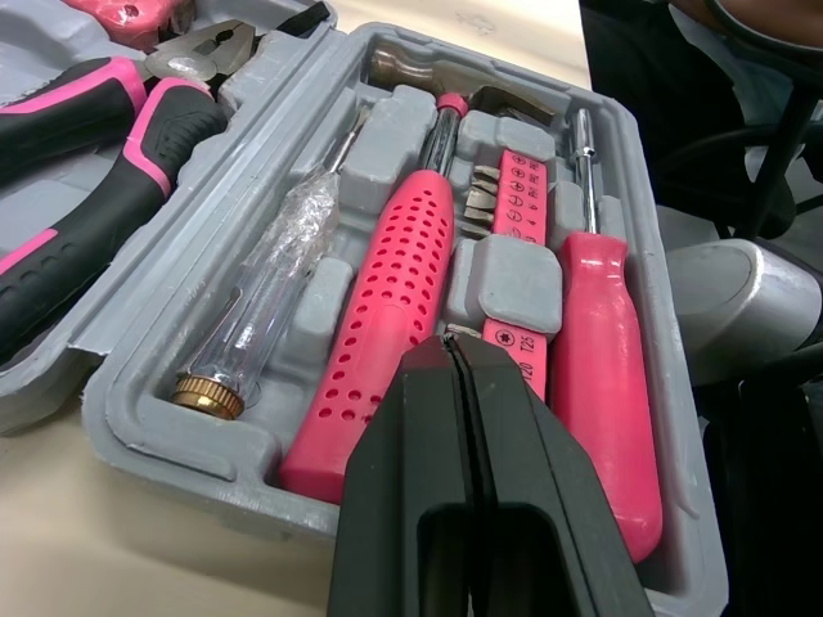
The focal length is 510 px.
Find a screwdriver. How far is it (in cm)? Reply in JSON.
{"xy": [598, 375], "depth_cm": 11.0}
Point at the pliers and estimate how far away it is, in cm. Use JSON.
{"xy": [158, 97], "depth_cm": 13.8}
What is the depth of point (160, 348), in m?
0.10
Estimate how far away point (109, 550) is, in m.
0.09
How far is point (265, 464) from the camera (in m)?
0.09
